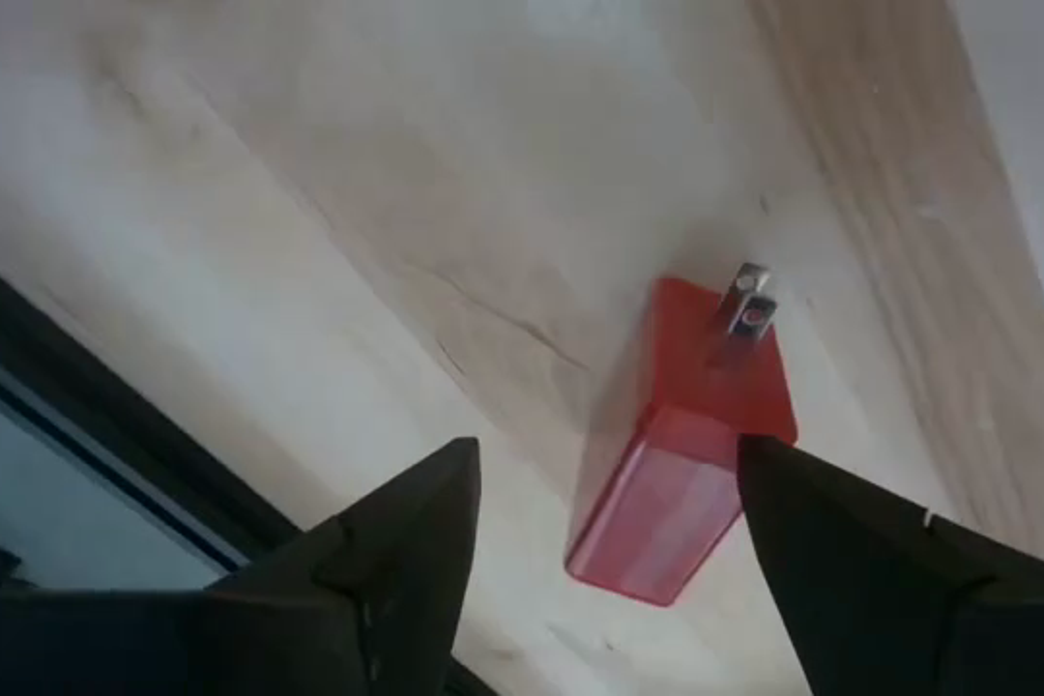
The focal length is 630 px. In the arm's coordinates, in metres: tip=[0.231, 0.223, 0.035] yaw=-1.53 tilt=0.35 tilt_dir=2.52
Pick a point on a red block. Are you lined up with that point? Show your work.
Red block: at (685, 464)
Where the gripper would land: (628, 425)
Gap right in the image ≈ 0.011 m
Gap up in the image ≈ -0.005 m
Image right, in the arm's axes = (cos(yaw), sin(yaw)) = (cos(-1.53), sin(-1.53)) = (0.041, -0.999)
Image up, in the arm's axes = (-sin(yaw), cos(yaw)) = (0.999, 0.041)
Move = gap right × image right + gap up × image up = 0.011 × (0.041, -0.999) + (-0.005) × (0.999, 0.041) = (-0.005, -0.011) m
Goal = tip + move = (0.231, 0.223) + (-0.005, -0.011) = (0.226, 0.212) m
Length of the move = √((-0.005)² + (-0.011)²) = 0.012 m
Lined up (within 0.02 m)? 0.012 < 0.02, so yes
